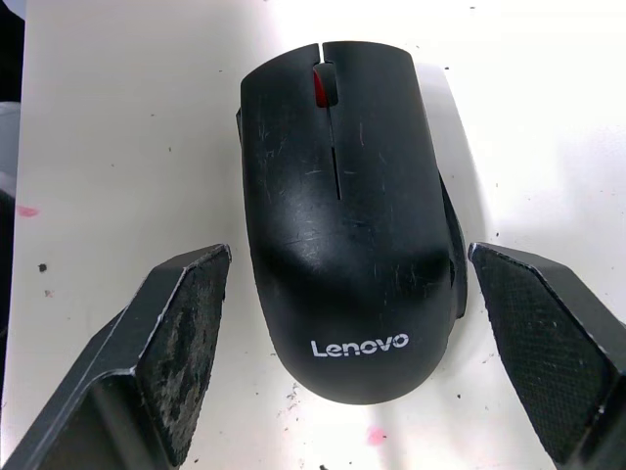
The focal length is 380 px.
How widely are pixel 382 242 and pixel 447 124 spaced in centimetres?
7.6

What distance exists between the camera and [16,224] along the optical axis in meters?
0.148

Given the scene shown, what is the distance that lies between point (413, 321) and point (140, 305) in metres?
0.067

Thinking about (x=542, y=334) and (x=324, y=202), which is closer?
(x=542, y=334)

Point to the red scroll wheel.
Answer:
(322, 87)

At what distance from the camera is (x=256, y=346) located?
12.8 centimetres

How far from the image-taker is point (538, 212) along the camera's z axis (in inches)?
5.44

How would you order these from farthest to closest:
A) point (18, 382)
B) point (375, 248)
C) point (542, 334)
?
1. point (18, 382)
2. point (375, 248)
3. point (542, 334)

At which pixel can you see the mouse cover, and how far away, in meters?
[342, 225], 0.102 meters

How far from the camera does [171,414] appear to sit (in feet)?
0.213

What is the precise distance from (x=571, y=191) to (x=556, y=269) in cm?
8.4

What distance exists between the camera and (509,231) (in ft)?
0.450

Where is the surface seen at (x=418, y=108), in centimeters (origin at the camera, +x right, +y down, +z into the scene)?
(3.5, -4.0, 12.5)

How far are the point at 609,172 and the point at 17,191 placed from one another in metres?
0.230

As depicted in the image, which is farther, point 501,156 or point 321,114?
point 501,156

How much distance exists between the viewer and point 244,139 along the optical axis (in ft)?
0.416

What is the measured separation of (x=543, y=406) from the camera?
0.234ft

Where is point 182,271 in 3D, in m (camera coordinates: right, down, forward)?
(-0.025, 0.008, 0.075)

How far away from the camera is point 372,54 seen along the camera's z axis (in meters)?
0.119
